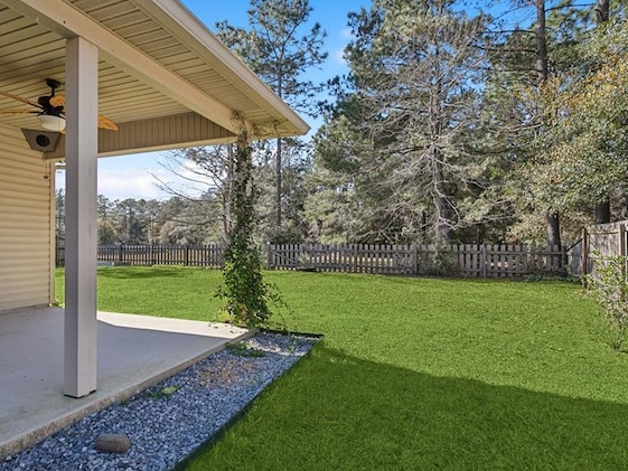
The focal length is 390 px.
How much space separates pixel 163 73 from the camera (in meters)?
2.81

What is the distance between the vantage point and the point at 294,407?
243 centimetres

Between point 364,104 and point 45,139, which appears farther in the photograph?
point 364,104

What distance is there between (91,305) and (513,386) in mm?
2911

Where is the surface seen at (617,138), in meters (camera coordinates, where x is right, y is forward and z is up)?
(5.65, 7.47, 1.82)

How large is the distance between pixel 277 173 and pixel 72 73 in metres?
13.1

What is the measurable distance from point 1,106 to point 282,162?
43.6ft

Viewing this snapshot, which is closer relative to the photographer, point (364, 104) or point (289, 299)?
point (289, 299)

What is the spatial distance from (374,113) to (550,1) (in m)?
5.59

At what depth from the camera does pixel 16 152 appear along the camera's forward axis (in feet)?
15.6

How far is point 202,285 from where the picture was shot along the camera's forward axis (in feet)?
26.2

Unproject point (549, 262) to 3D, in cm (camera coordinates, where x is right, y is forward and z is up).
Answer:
(572, 967, -65)

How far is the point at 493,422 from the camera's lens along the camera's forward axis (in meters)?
2.32

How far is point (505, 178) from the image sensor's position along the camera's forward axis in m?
11.4

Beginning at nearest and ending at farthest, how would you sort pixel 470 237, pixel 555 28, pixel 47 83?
1. pixel 47 83
2. pixel 555 28
3. pixel 470 237

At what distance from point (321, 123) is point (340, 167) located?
2.78 metres

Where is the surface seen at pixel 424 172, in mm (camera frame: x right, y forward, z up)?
(3314, 11746, 1885)

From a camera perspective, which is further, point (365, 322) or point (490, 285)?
point (490, 285)

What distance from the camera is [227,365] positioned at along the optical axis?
124 inches

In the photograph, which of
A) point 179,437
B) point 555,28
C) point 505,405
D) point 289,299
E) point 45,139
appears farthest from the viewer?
point 555,28

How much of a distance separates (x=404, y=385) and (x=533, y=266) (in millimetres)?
8373

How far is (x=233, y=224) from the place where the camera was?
158 inches

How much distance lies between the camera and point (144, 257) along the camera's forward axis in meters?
14.4
